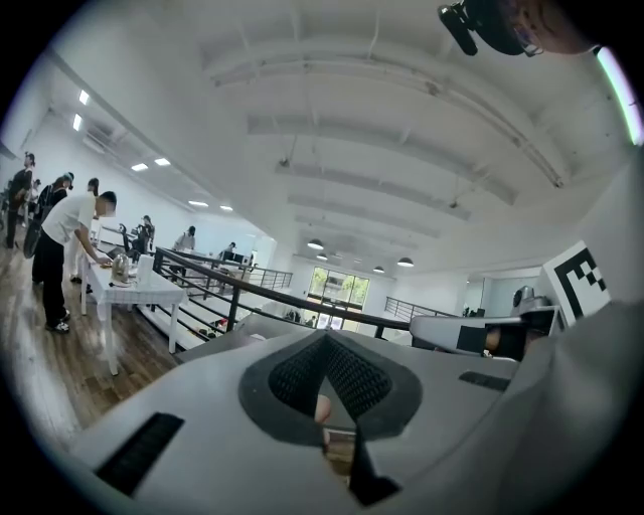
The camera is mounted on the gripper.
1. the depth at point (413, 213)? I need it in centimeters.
Roughly 422.0 cm.
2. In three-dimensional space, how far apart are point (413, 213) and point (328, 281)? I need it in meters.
Roughly 4.710 m.
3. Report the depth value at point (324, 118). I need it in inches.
Roughly 79.3 in.
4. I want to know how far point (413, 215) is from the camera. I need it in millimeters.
Roughly 4342 mm.
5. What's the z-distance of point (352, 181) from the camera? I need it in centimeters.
Roughly 355.9 cm.
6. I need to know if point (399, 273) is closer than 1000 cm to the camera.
Yes.
